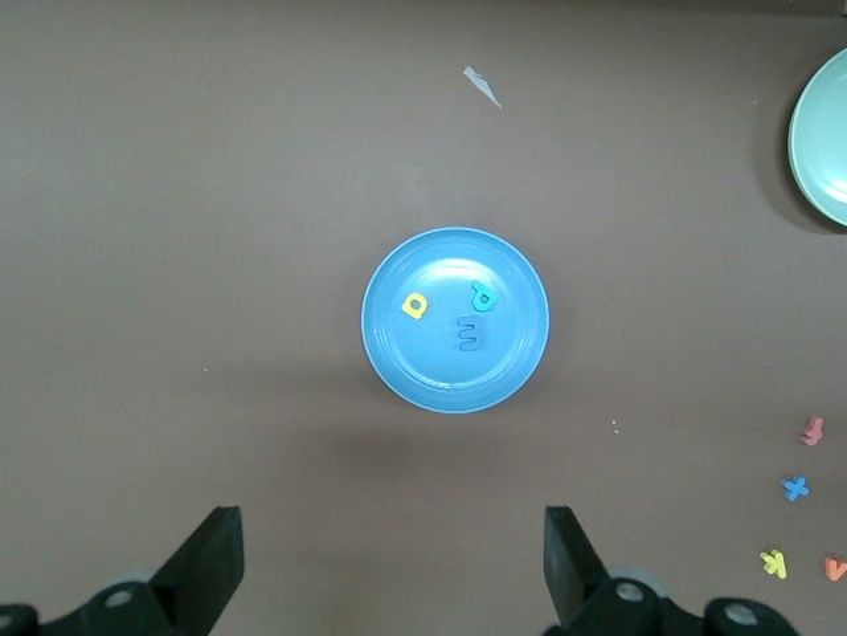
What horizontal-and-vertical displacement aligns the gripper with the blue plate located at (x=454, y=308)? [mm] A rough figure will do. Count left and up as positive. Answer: (-39, +44)
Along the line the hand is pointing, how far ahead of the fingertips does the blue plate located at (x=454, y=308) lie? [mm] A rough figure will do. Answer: 399
